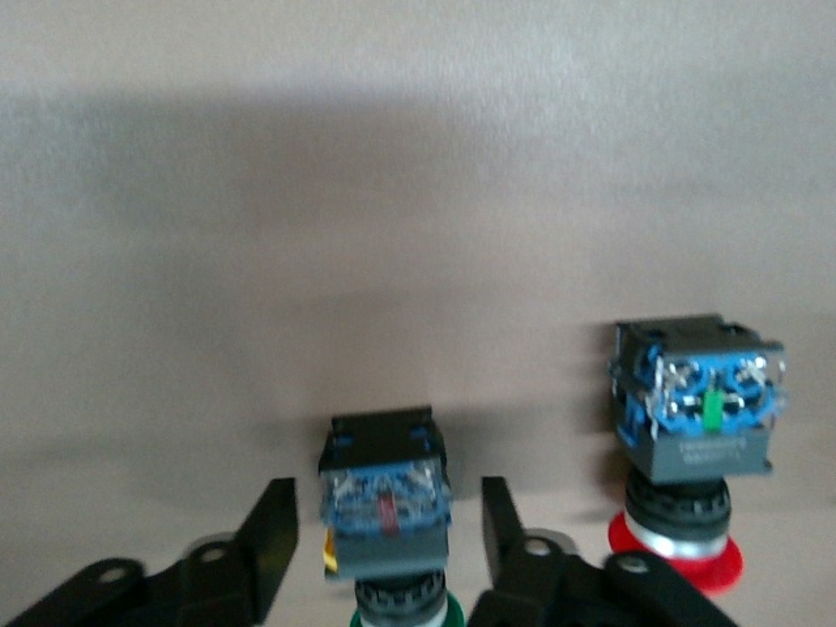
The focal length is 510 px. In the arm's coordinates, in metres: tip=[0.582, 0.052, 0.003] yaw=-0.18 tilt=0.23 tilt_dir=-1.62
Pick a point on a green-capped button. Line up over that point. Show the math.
Green-capped button: at (385, 504)
Going straight down, the gripper lands at: (387, 499)
Gap right in the image ≈ 0.001 m
Gap up in the image ≈ 0.022 m
Image right, in the arm's axes = (cos(yaw), sin(yaw)) = (cos(-0.18), sin(-0.18)) = (0.984, -0.179)
Image up, in the arm's axes = (-sin(yaw), cos(yaw)) = (0.179, 0.984)
Move = gap right · image right + gap up · image up = 0.001 · (0.984, -0.179) + 0.022 · (0.179, 0.984) = (0.005, 0.021) m
Target = tip + move = (0.582, 0.052) + (0.005, 0.021) = (0.587, 0.073) m
Distance to move = √(0.005² + 0.021²) = 0.022 m
Lined up before moving (within 0.02 m)? 0.022 ≥ 0.02, so no
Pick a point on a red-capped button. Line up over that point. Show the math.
Red-capped button: at (692, 419)
Going straight down, the gripper lands at: (387, 499)
Gap right in the image ≈ 0.081 m
Gap up in the image ≈ 0.042 m
Image right, in the arm's axes = (cos(yaw), sin(yaw)) = (cos(-0.18), sin(-0.18)) = (0.984, -0.179)
Image up, in the arm's axes = (-sin(yaw), cos(yaw)) = (0.179, 0.984)
Move = gap right · image right + gap up · image up = 0.081 · (0.984, -0.179) + 0.042 · (0.179, 0.984) = (0.087, 0.027) m
Target = tip + move = (0.582, 0.052) + (0.087, 0.027) = (0.669, 0.079) m
Distance to move = √(0.087² + 0.027²) = 0.091 m
Lined up before moving (within 0.02 m)? 0.091 ≥ 0.02, so no
